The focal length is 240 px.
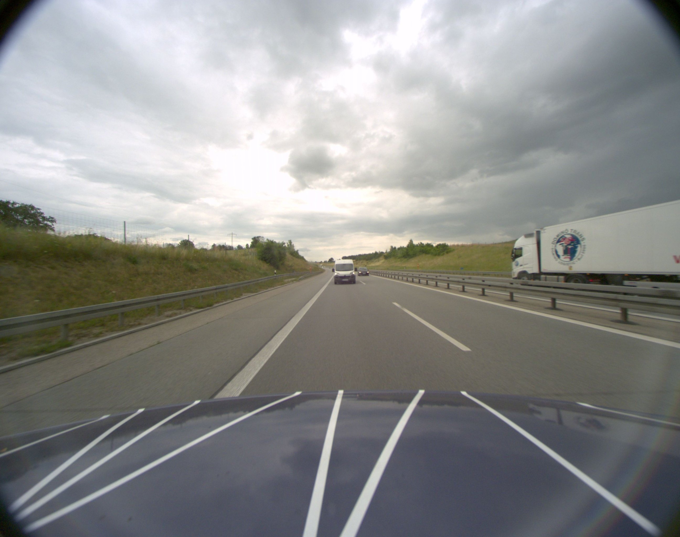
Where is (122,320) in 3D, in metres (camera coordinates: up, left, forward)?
(-1.44, 6.36, 6.95)

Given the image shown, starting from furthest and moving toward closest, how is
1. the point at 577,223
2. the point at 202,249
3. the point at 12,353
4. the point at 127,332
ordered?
1. the point at 202,249
2. the point at 577,223
3. the point at 127,332
4. the point at 12,353

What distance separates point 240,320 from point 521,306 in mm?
10710

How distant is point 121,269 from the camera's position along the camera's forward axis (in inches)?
390

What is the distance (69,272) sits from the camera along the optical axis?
26.1ft

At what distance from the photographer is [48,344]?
513 centimetres

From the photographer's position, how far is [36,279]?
22.3 ft

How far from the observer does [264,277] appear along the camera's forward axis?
25.3 m

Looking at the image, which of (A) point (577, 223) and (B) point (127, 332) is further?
(A) point (577, 223)

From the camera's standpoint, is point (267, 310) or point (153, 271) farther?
point (153, 271)

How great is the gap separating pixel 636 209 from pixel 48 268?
2246 centimetres

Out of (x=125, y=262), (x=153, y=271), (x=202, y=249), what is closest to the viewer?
(x=125, y=262)

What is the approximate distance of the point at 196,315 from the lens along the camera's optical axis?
29.4ft

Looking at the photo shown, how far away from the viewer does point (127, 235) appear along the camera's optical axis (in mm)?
11991

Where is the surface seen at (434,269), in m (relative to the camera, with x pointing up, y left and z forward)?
(0.28, -20.82, 53.50)

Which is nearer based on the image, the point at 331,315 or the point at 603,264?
the point at 331,315

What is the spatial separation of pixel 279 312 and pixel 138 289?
5.55 m

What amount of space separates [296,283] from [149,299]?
60.2 ft

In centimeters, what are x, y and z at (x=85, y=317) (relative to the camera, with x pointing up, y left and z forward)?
(-106, 582, 543)

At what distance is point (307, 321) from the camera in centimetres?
764

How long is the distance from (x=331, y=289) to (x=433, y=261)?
61.2 meters

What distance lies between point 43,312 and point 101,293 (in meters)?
2.04

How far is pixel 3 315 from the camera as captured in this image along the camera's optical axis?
5389 mm
